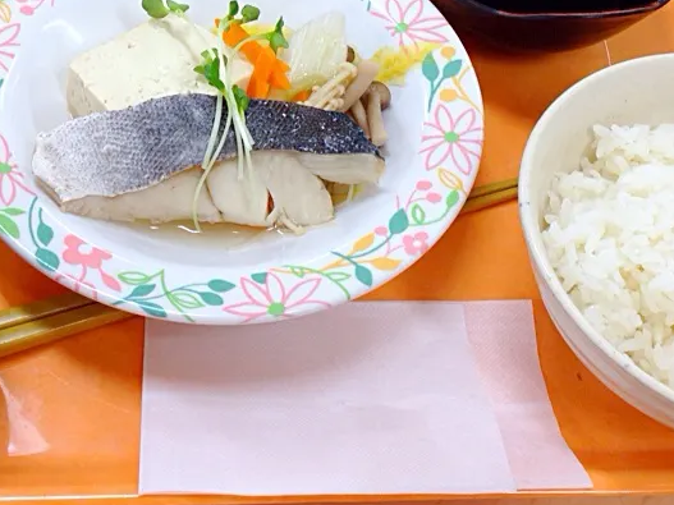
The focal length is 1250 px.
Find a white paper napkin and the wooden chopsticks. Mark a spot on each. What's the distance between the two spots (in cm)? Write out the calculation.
White paper napkin: pixel (353, 405), depth ≈ 40.4 cm
Wooden chopsticks: pixel (88, 312), depth ≈ 41.5 cm
Difference across the image ≈ 9.2 cm
Depth difference = 41.5 − 40.4 = 1.1 cm
Distance = √(difference across the image² + depth difference²) = √(9.2² + 1.1²) = 9.3 cm
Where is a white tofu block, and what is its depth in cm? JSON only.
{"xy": [138, 67], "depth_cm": 46.2}
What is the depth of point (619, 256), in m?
0.407
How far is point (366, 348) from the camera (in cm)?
41.7
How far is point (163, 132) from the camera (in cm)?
43.8
